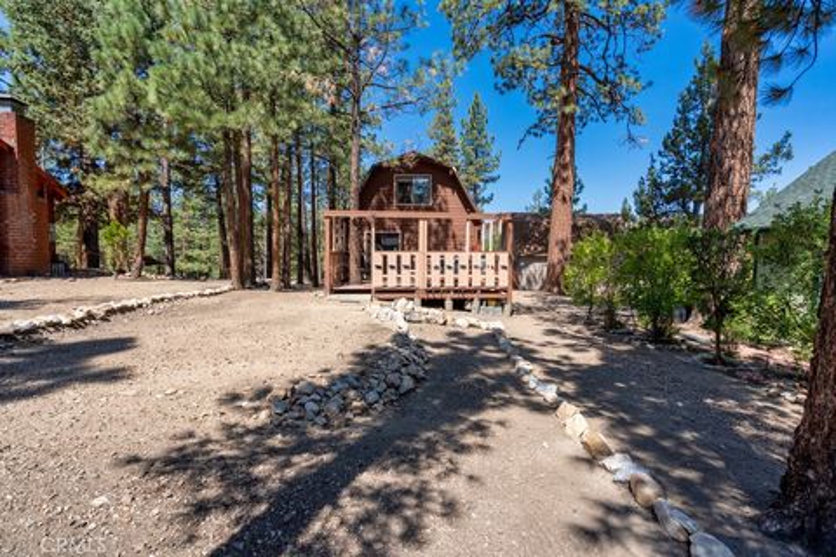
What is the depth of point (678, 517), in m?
2.176
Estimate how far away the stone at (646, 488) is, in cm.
245.7
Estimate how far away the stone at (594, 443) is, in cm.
301.2
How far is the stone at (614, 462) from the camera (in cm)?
278.3
